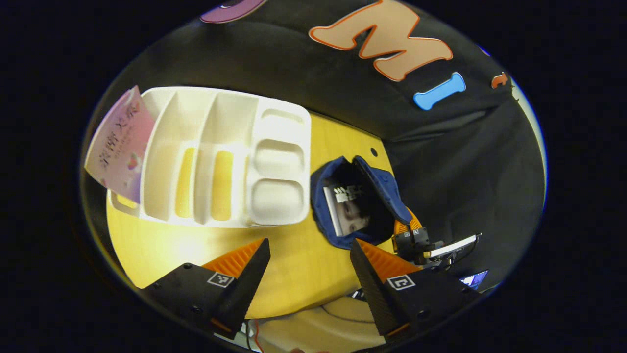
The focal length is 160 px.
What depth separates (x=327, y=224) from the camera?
39.5cm

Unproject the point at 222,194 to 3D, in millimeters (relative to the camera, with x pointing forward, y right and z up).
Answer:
(317, -210, -41)

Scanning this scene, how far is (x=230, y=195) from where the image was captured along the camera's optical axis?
12.88 inches

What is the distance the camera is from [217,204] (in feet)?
0.995

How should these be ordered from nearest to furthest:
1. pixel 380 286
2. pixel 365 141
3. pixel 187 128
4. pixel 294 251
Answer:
pixel 380 286 < pixel 187 128 < pixel 294 251 < pixel 365 141

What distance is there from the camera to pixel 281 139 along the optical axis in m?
0.251

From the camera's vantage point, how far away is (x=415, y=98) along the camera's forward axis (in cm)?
40.8

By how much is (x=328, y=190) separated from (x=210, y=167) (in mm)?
309

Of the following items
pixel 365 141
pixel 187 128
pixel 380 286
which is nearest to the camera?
pixel 380 286

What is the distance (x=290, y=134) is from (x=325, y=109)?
33.7 cm

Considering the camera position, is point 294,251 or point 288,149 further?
point 294,251

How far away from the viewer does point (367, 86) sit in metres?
0.381

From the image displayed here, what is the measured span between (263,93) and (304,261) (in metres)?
0.573

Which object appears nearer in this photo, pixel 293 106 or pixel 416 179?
pixel 293 106

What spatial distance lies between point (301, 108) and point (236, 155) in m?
0.210

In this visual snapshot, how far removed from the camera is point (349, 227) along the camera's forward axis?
409mm

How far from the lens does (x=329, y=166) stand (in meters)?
0.421

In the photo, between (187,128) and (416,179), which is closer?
(187,128)

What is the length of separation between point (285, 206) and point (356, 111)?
488 millimetres

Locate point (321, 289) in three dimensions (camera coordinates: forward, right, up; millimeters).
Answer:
(341, 21, -355)

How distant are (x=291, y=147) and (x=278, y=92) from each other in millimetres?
301

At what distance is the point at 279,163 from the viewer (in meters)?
0.249

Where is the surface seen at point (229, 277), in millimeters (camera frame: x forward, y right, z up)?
(65, -49, -66)
